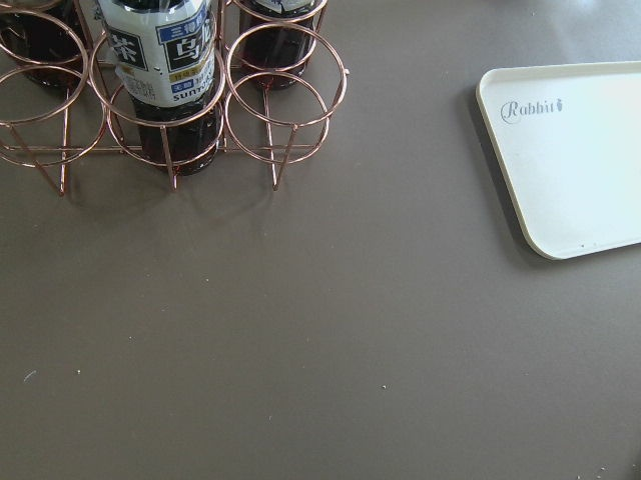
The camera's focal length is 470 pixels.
1. Estimate the camera's range to pixel (522, 170).
A) 49.8 cm B) 34.9 cm C) 71.2 cm D) 101.7 cm
A
2. Estimate the camera's range to pixel (290, 289).
A) 40.6 cm B) 25.1 cm
A
3. Estimate the camera's range to pixel (441, 109).
A) 23.4 cm B) 5.1 cm C) 49.8 cm D) 11.0 cm
C
4. Estimate the camera's range to pixel (62, 53).
A) 71.1 cm B) 36.0 cm C) 50.6 cm
B
5. Estimate the camera's range to pixel (616, 370).
A) 69.8 cm B) 45.6 cm
B
6. Estimate the camera's range to pixel (233, 361).
A) 72.2 cm B) 37.8 cm
B
